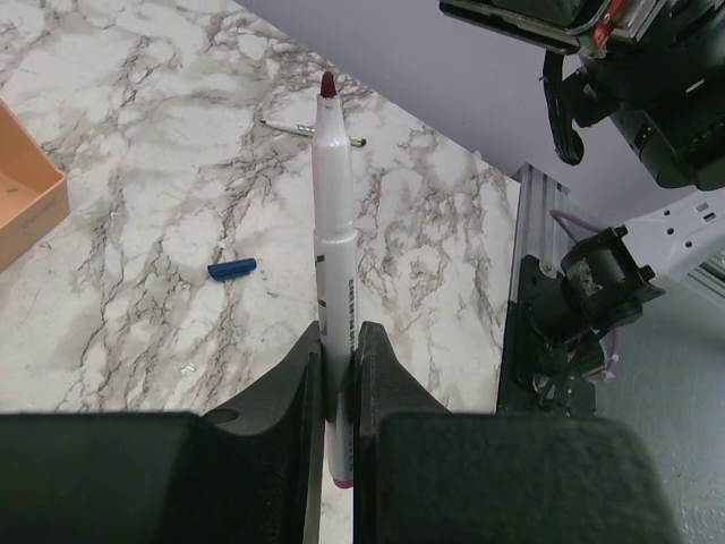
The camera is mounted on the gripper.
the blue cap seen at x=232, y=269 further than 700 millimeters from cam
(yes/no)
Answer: no
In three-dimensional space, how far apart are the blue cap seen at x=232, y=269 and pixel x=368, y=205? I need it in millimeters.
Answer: 193 millimeters
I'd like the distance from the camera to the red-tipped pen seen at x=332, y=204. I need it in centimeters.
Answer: 9 centimeters
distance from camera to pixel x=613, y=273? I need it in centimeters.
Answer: 42 centimeters
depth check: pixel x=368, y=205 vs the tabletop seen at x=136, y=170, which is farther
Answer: pixel x=368, y=205
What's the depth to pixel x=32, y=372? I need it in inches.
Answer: 11 inches
